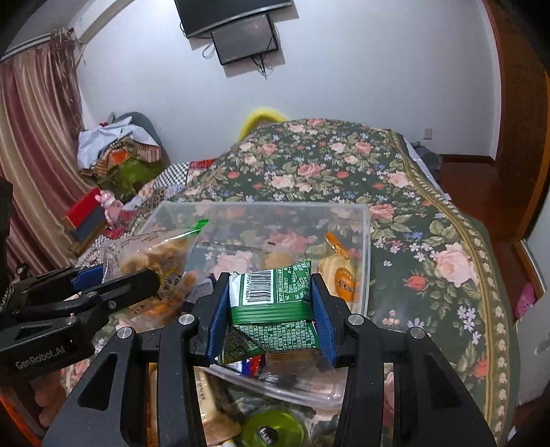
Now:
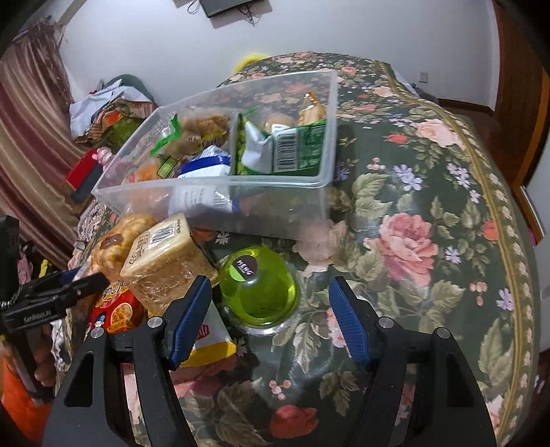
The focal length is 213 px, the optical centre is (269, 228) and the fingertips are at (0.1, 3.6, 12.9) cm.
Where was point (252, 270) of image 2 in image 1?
[273, 437]
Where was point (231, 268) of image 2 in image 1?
[256, 436]
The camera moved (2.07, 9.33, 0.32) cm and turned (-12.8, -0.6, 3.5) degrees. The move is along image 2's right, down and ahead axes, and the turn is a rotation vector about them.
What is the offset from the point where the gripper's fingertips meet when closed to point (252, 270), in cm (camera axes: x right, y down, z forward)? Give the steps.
In image 1: (273, 437)
Lens distortion: too large to triangulate
Depth ≈ 11.4 cm
Right of the camera = (x − centre x) × depth / focal length = (252 − 269) × 11.4 / 213 = -0.9 cm
Down from the camera = (y − centre y) × depth / focal length = (270 − 228) × 11.4 / 213 = 2.2 cm
Offset = (right, down, depth) − fingertips = (-0.9, 2.2, 11.4) − (0.1, 3.6, 12.9) = (-1.0, -1.4, -1.5) cm
Between the fingers? maybe
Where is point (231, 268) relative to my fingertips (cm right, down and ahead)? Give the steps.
In image 1: (256, 436)
Lens distortion: too large to triangulate
Depth ≈ 11.7 cm
Right of the camera = (x − centre x) × depth / focal length = (231 − 269) × 11.7 / 213 = -2.1 cm
Down from the camera = (y − centre y) × depth / focal length = (268 − 228) × 11.7 / 213 = 2.2 cm
Offset = (right, down, depth) − fingertips = (-2.1, 2.2, 11.7) − (0.1, 3.6, 12.9) = (-2.2, -1.4, -1.2) cm
Between the fingers? maybe
